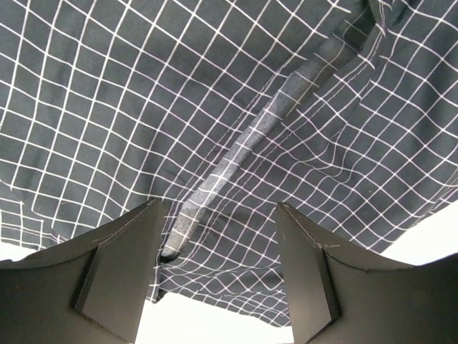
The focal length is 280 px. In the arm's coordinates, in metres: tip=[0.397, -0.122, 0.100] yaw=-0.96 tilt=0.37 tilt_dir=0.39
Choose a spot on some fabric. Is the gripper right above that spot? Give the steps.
Fabric: pixel (225, 109)
Where the gripper would land: (213, 144)
Error right in the image ~ 0.009 m
Error up in the image ~ 0.028 m
Image right, in the arm's axes = (cos(yaw), sin(yaw)) = (cos(-0.96), sin(-0.96)) = (0.574, -0.819)
Image up, in the arm's axes = (-sin(yaw), cos(yaw)) = (0.819, 0.574)
Move = error right * image right + error up * image up = 0.009 * (0.574, -0.819) + 0.028 * (0.819, 0.574) = (0.028, 0.009) m
Goal = tip + move = (0.397, -0.122) + (0.028, 0.009) = (0.425, -0.113) m
Length of the move = sqrt(0.028**2 + 0.009**2) = 0.029 m
Lined up (within 0.02 m)? 0.029 >= 0.02, so no
